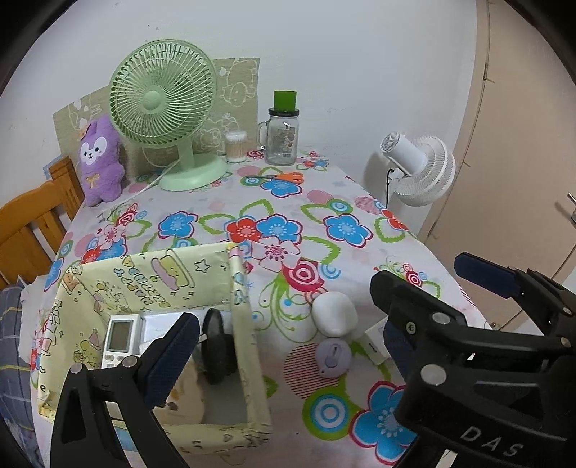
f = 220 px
How far from the camera would you say the surface at (328,383) is? A rough figure will do. Answer in a sentence.
From the lens, the surface at (328,383) is about 19 cm away.
How far from the camera would you say the yellow box at (248,346) is? A rough figure will do. Answer in a sentence.
From the lens, the yellow box at (248,346) is about 12 cm away.
How far from the camera would you say the surface at (168,240) is? A rough figure will do. Answer in a sentence.
From the lens, the surface at (168,240) is about 31 cm away.
How far from the camera would you say the remote at (119,340) is? A rough figure will do. Answer in a sentence.
From the lens, the remote at (119,340) is about 17 cm away.
How far from the camera would you say the surface at (408,213) is? A rough figure will do. Answer in a sentence.
From the lens, the surface at (408,213) is about 116 cm away.
